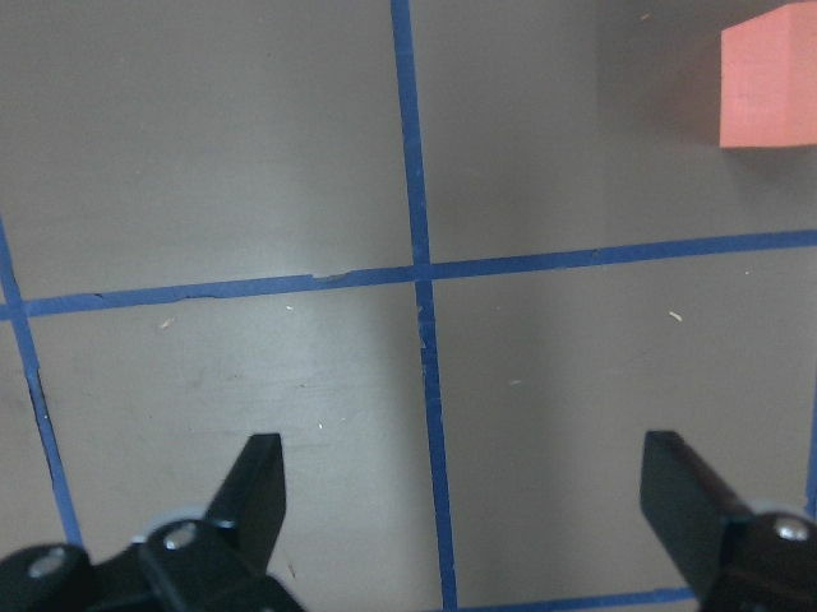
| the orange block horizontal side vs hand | right |
